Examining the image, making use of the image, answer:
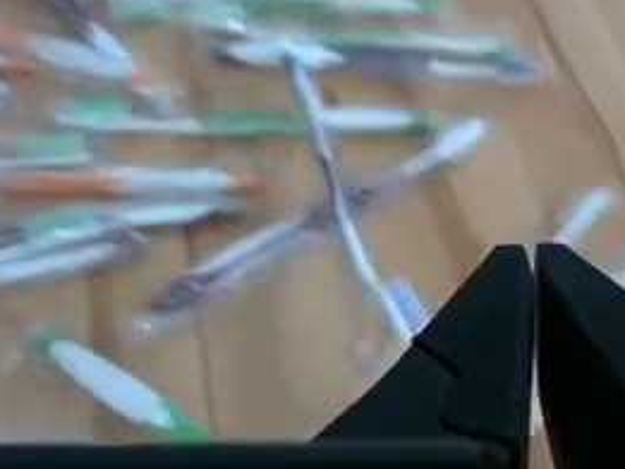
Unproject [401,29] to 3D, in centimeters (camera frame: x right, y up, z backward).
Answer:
(5.1, 11.9, -44.6)

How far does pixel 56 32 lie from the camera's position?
17.47 inches

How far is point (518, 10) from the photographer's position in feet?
1.50

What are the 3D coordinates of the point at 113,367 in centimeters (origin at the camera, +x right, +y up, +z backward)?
(-7.9, -5.4, -35.4)

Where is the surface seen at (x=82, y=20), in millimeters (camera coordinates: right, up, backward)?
(-121, 116, -442)

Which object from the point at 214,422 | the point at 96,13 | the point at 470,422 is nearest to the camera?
the point at 470,422

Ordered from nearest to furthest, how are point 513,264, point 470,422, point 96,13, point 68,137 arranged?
point 470,422 < point 513,264 < point 68,137 < point 96,13

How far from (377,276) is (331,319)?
1.18 inches

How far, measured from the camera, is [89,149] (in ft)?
1.33

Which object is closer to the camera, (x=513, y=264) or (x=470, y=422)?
(x=470, y=422)

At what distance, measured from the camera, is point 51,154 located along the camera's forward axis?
0.40 metres

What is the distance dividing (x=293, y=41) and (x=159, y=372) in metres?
0.19

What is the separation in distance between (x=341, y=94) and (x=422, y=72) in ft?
0.16

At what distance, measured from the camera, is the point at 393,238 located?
0.39 m

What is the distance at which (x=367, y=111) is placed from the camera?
417 mm

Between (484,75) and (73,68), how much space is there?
0.22 meters

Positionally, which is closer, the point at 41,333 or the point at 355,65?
the point at 41,333

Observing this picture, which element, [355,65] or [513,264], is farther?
[355,65]

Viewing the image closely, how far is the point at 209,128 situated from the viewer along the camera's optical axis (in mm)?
412

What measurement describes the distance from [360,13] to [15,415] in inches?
10.48

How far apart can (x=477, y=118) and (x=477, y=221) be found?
0.07 m

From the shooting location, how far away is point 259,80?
428 millimetres

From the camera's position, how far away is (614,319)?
0.08 m
